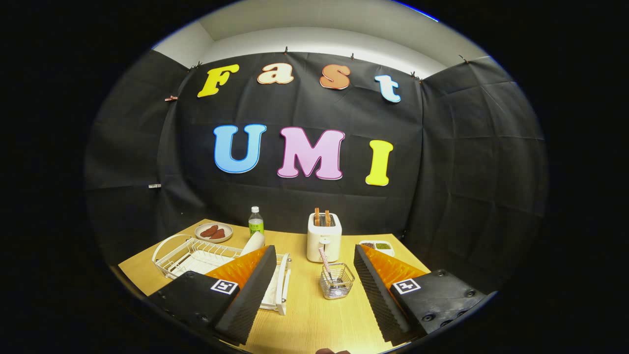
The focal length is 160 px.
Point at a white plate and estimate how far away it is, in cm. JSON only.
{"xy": [208, 225], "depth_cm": 70.5}
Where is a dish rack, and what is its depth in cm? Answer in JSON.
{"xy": [197, 256], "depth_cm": 42.7}
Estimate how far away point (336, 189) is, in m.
0.894
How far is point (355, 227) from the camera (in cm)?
93.4
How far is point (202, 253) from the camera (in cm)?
45.4
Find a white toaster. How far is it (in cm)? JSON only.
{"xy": [324, 235], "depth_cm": 53.0}
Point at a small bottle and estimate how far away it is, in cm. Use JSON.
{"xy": [256, 224], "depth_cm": 59.0}
